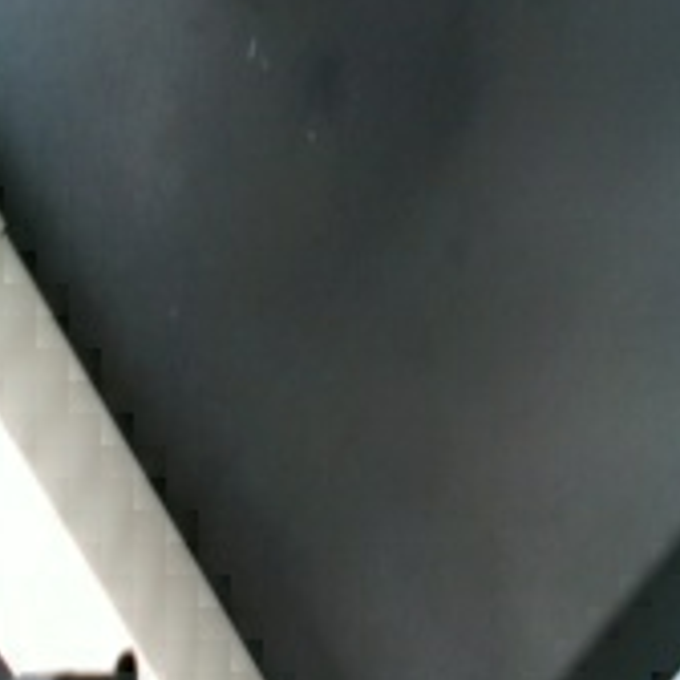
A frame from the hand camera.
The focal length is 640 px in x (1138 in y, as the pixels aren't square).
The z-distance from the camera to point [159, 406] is 145 mm.
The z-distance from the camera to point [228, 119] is 134 mm.
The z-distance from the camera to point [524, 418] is 146 mm.
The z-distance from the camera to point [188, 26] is 131 mm.
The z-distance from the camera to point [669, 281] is 139 mm.
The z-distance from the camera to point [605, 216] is 137 mm.
